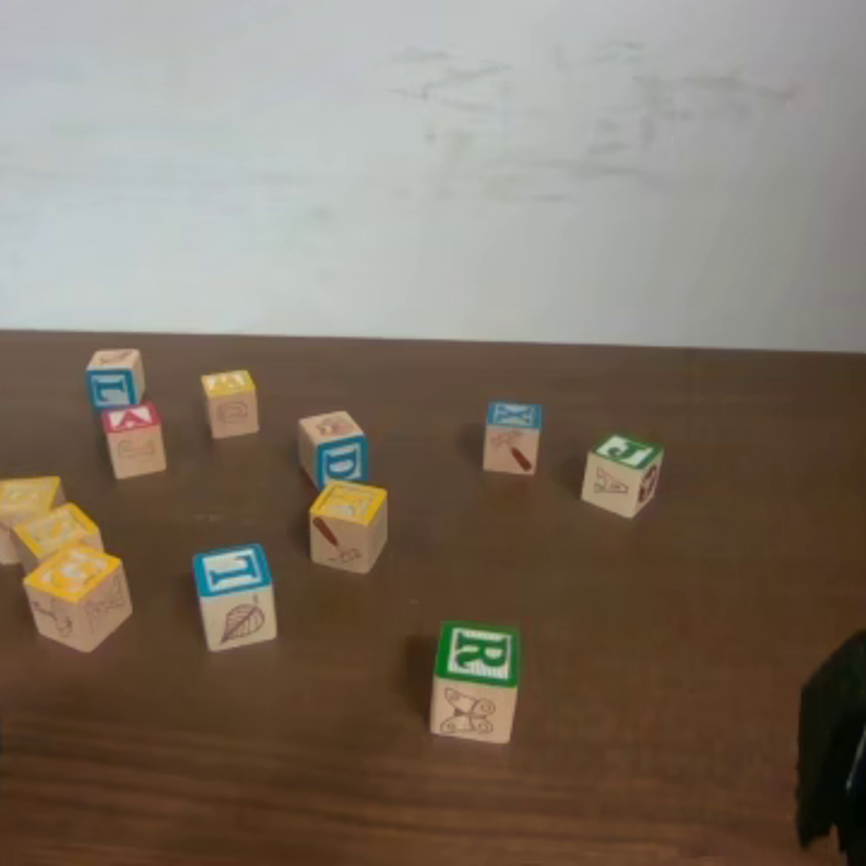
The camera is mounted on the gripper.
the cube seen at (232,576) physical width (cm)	2.9
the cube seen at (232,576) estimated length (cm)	4.1
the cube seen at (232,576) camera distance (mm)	332
